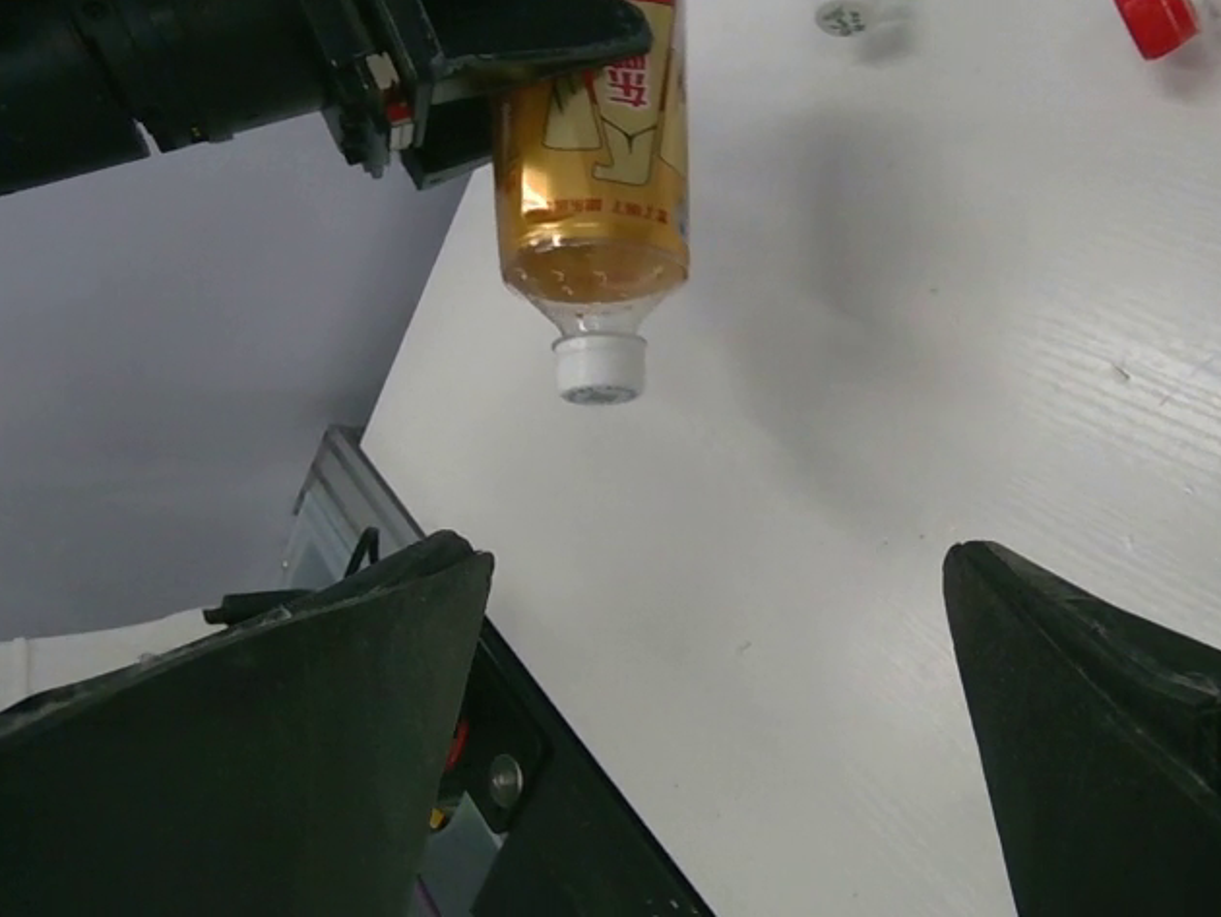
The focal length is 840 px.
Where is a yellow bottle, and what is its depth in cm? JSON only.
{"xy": [592, 126], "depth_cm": 26.2}
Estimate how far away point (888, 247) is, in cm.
38.9
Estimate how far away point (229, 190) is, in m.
0.582
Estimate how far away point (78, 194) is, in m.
0.531
